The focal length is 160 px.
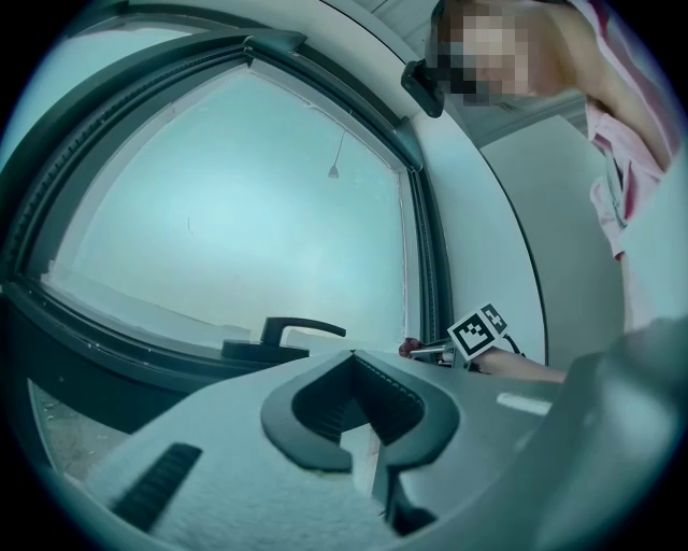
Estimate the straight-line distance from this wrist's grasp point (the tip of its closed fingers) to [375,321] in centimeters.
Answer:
28.5

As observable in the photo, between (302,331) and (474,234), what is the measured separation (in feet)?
1.91

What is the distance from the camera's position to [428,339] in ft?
1.31

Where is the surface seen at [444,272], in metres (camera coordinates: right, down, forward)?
(0.301, 0.002, 0.463)

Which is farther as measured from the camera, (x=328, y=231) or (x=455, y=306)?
(x=455, y=306)

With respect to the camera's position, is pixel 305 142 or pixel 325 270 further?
pixel 305 142

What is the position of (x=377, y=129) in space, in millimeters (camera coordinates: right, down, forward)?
(110, -524, 480)

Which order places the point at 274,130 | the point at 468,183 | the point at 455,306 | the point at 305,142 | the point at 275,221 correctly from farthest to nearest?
the point at 468,183 > the point at 455,306 > the point at 305,142 > the point at 274,130 > the point at 275,221

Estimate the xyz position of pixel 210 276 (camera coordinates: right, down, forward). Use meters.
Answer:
(-0.193, 0.005, 0.189)

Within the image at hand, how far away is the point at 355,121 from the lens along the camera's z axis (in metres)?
0.46

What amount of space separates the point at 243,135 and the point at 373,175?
1.382ft

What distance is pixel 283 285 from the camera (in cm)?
25.7

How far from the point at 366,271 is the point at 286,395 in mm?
349

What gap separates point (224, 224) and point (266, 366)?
0.707 feet

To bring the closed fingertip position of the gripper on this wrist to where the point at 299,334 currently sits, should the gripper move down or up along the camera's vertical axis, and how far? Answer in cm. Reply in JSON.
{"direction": "down", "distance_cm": 5.0}

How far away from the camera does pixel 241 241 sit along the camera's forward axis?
22.6 cm

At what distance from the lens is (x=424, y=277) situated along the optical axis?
1.532ft

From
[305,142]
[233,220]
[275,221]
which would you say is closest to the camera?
[233,220]

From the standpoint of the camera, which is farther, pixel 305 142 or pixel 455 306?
pixel 455 306

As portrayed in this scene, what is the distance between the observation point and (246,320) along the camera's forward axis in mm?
209

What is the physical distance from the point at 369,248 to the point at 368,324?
19.4 centimetres

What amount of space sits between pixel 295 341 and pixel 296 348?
38mm

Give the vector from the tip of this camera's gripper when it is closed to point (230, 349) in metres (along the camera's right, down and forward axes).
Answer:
(-0.147, 0.038, 0.048)

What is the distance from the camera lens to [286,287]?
26.0 centimetres

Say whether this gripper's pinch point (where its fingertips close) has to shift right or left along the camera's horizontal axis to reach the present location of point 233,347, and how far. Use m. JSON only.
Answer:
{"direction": "left", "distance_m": 0.144}

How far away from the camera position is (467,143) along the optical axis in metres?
0.53

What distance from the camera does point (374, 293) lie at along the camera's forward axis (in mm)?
399
